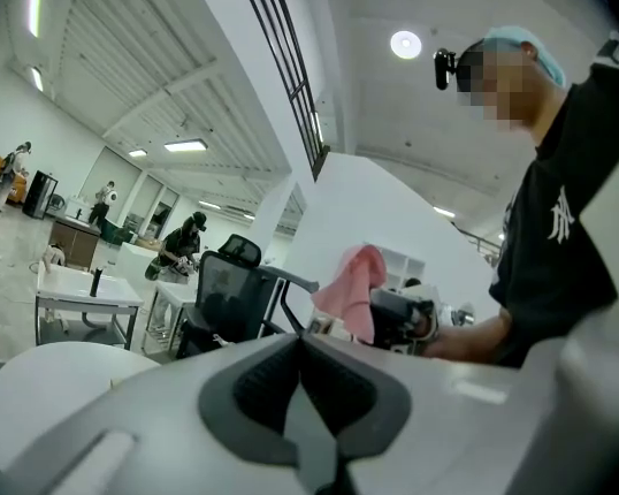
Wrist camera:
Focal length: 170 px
As far as I can tell, the spot at pixel x=348, y=266 is 0.2 meters from the camera.
The estimated depth of the spot at pixel x=457, y=242 from the camera is 2.5 meters.
The front-to-back separation from the spot at pixel x=342, y=200 back to the spot at pixel x=142, y=235 is 1.4 meters.
